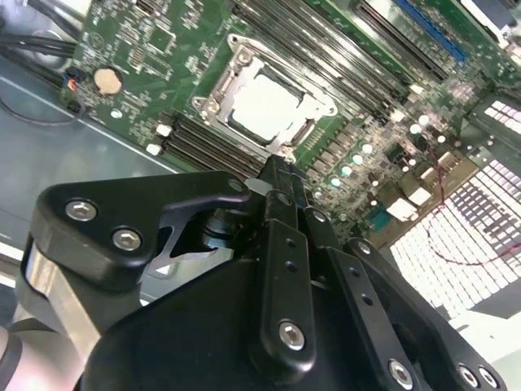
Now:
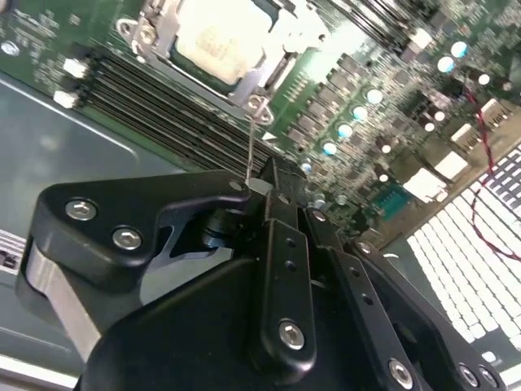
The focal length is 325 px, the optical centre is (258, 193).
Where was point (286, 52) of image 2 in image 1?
[306, 119]
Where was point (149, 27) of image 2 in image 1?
[215, 103]
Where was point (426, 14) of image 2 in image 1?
[400, 100]
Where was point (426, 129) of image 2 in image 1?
[403, 170]
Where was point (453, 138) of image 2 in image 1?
[422, 177]
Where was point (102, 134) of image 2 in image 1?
[173, 171]
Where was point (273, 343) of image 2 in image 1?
on the gripper
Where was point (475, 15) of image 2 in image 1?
[435, 98]
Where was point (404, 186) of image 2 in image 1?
[387, 209]
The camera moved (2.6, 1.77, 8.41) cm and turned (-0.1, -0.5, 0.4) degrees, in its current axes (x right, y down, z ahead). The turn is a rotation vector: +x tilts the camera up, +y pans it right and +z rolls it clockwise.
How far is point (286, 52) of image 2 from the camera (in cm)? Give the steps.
Match in image 1: (306, 119)
Lens distortion: small
Corrected for the turn = (306, 119) rotated by (0.1, 0.5, -0.4) degrees = (308, 118)
Disparity in y = 118 − 52 = 66 px
Pixels from centre = 118 − 193 = -75 px
Depth = (focal length × move down − pixels from centre × move ahead) ÷ disparity = (325 × 1.77 − (-75) × 8.41) ÷ 66 = (575.25 − (-630.75)) ÷ 66 = 1206 ÷ 66 = 18.3 cm
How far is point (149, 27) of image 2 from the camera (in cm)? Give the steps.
Match in image 1: (215, 103)
Lens distortion: small
Corrected for the turn = (215, 103) rotated by (0.1, 0.5, -0.4) degrees = (217, 103)
Disparity in y = 103 − 27 = 76 px
Pixels from centre = 103 − 193 = -90 px
Depth = (focal length × move down − pixels from centre × move ahead) ÷ disparity = (325 × 1.77 − (-90) × 8.41) ÷ 76 = (575.25 − (-756.9)) ÷ 76 = 1332.15 ÷ 76 = 17.5 cm
